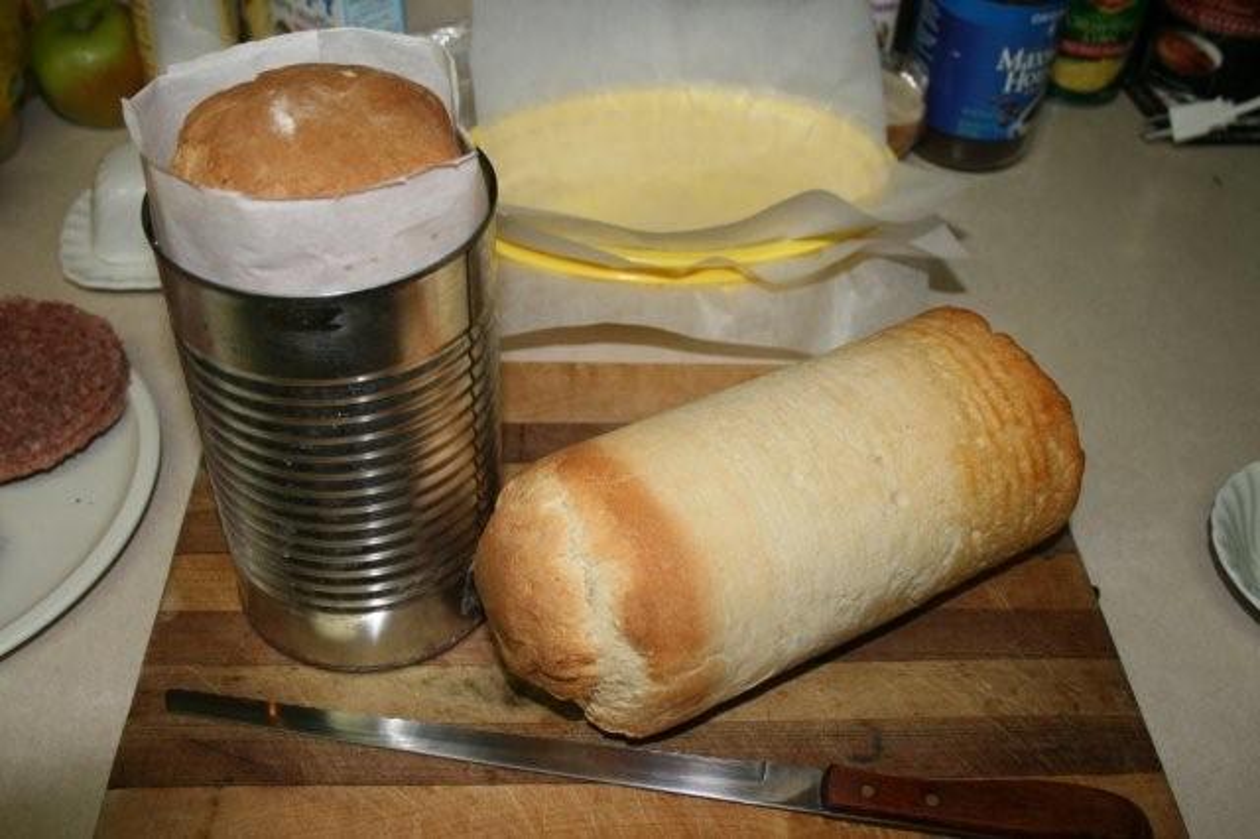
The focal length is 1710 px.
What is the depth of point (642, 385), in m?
0.768
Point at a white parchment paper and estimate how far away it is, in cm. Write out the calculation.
Pixel: (306, 223)
Opposite edges: (144, 160), (487, 203)
Span in pixels = √((487 - 144)² + (203 - 160)²) = 346 px
Physical span ≈ 10.9 cm
Distance = focal length · physical span / span in pixels = 1710 · 10.9 / 346 = 53.9 cm
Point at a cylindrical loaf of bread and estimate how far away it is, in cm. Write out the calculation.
Pixel: (776, 516)
Opposite edges: (499, 635), (1066, 398)
Span in pixels = √((1066 - 499)² + (635 - 398)²) = 615 px
Physical span ≈ 22.0 cm
Distance = focal length · physical span / span in pixels = 1710 · 22.0 / 615 = 61.2 cm
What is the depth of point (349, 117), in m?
0.557
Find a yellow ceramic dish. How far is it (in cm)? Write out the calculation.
Pixel: (668, 262)
Opposite edges: (499, 255), (849, 235)
Span in pixels = √((849 - 499)² + (255 - 235)²) = 351 px
Physical span ≈ 16.3 cm
Distance = focal length · physical span / span in pixels = 1710 · 16.3 / 351 = 79.4 cm
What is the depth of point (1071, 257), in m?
0.919
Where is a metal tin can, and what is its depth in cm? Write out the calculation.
Pixel: (351, 451)
Opposite edges: (343, 294), (367, 668)
Span in pixels = √((367 - 343)² + (668 - 294)²) = 375 px
Physical span ≈ 13.0 cm
Distance = focal length · physical span / span in pixels = 1710 · 13.0 / 375 = 59.3 cm
